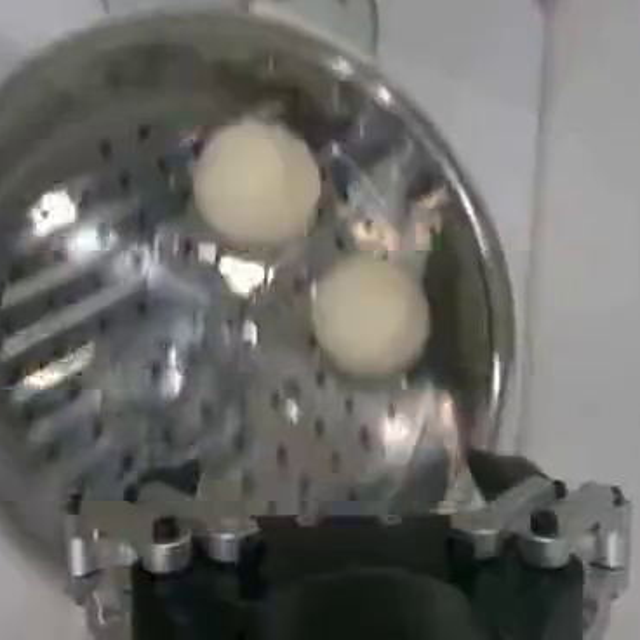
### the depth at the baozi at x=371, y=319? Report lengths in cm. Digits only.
32.3

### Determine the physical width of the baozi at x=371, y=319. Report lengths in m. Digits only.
0.068

